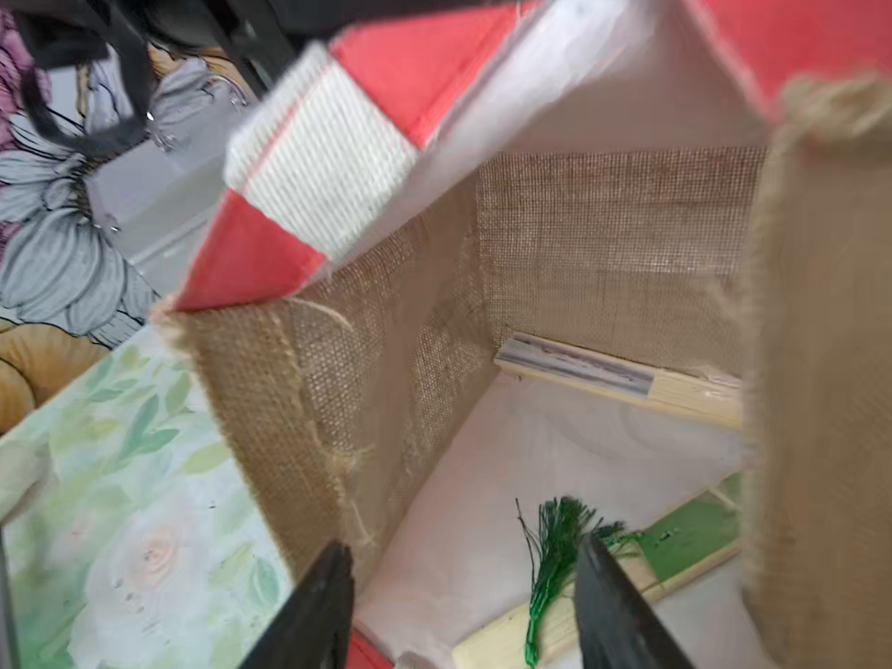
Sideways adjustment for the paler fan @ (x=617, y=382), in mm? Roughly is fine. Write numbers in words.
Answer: Right one hundred four millimetres.
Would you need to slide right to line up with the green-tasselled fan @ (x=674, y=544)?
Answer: Yes.
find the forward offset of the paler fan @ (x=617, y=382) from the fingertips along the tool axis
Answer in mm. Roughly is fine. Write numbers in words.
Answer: Two hundred millimetres.
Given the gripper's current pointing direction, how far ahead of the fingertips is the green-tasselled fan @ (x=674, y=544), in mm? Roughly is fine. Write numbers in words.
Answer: One hundred nine millimetres.
